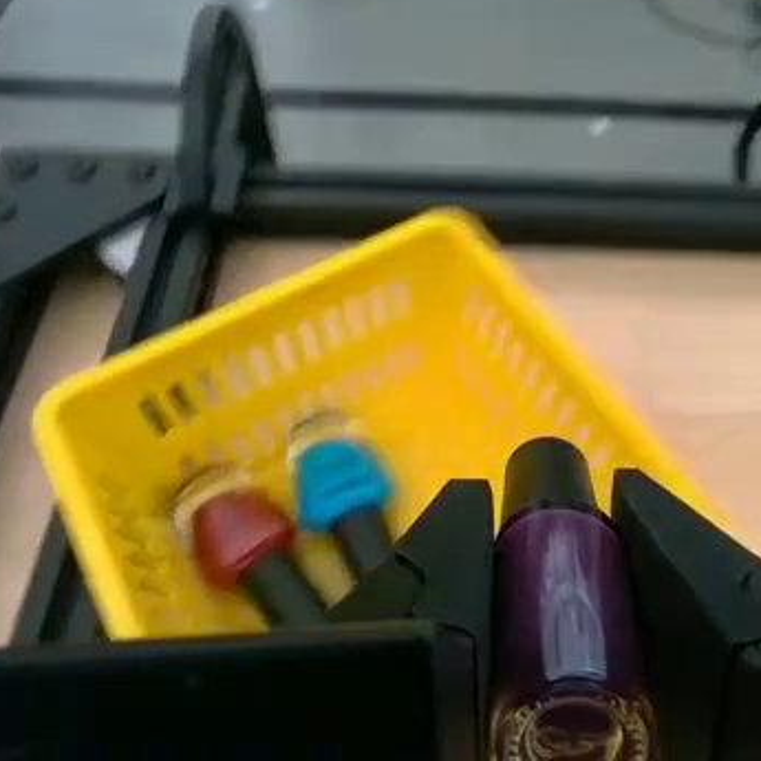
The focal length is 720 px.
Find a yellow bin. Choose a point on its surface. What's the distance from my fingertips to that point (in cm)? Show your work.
Where the fingertips would meet: pixel (555, 496), depth ≈ 11.0 cm
Yellow bin: pixel (417, 298), depth ≈ 20.2 cm
Ahead = object depth - fingertip depth = 20.2 - 11.0 = 9.2 cm
Right of the fingertips ≈ -3.0 cm
Down from the fingertips ≈ -3.9 cm
Distance = √(ahead² + right² + down²) = √(9.2² + (-3.0)² + (-3.9)²) = 10.4 cm
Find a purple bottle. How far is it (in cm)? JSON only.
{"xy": [554, 596], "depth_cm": 7.3}
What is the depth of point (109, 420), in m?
0.167
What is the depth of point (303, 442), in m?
0.199
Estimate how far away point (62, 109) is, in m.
1.539
